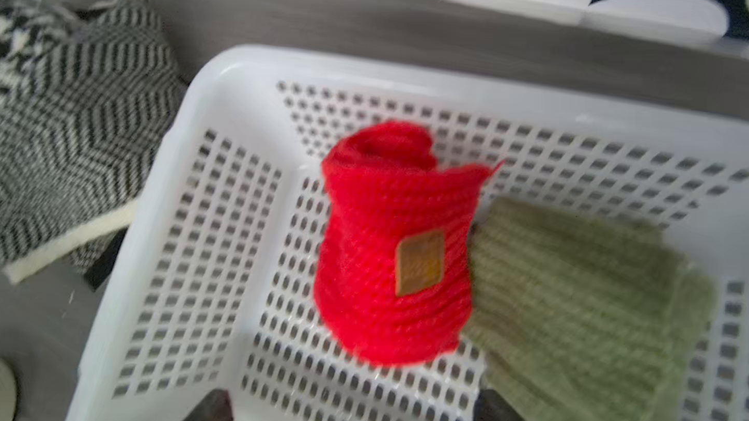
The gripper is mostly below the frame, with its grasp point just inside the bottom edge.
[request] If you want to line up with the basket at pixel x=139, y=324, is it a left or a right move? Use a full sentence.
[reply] To reach the basket at pixel x=139, y=324, the hand has to go left.
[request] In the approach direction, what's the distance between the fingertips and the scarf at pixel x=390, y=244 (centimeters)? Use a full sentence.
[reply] Along where the gripper points, the separation between its tips and the scarf at pixel x=390, y=244 is 9.6 centimeters.
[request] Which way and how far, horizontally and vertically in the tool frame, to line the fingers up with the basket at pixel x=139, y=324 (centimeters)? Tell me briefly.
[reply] Shift 13.5 centimeters to the left and 6.2 centimeters down.
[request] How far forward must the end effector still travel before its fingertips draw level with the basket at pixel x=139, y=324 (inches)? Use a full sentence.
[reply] The approach-axis offset between the TCP and the basket at pixel x=139, y=324 is 3.6 inches.
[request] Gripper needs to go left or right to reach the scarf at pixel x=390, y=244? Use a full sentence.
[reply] The lateral correction needed for the scarf at pixel x=390, y=244 is to the right.
